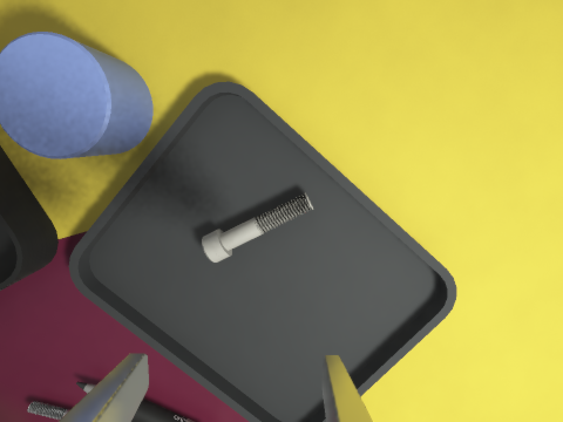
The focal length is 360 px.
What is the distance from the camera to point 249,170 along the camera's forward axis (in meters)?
0.227

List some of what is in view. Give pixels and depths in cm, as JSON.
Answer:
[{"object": "tray", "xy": [269, 281], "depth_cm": 24.1}, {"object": "cylinder", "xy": [68, 97], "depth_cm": 17.3}, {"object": "bolt", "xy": [226, 240], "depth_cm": 22.1}]

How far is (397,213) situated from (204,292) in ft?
0.455

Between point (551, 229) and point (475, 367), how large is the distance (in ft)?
0.357

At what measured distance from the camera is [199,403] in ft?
0.873

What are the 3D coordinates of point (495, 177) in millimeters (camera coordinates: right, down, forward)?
(136, -21, 224)

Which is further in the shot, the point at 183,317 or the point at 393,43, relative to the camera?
the point at 183,317

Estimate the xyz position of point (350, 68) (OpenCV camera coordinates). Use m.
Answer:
(0.041, -0.086, 0.215)

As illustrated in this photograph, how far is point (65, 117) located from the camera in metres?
0.175

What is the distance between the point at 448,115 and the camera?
217mm

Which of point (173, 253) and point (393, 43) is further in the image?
point (173, 253)

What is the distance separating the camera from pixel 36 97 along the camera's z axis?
17.4 centimetres

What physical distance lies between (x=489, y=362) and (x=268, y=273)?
0.170 meters

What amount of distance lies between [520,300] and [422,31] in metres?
0.187

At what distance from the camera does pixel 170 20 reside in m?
0.214

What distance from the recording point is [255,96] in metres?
0.205

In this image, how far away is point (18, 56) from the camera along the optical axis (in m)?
0.170
